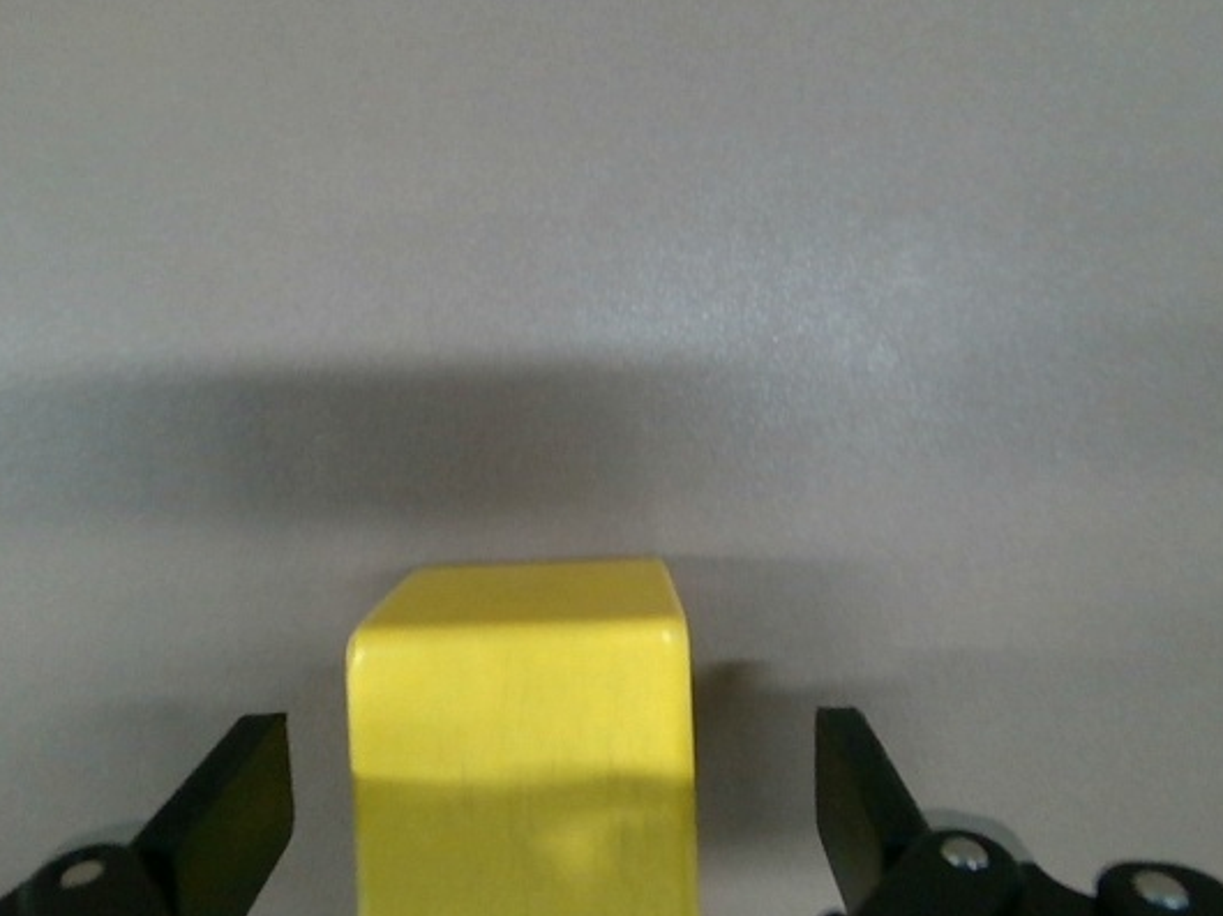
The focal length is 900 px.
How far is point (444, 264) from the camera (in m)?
0.171
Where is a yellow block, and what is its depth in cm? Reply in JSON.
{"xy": [522, 732], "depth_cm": 12.6}
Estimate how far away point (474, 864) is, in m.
0.126
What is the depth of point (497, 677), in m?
0.127
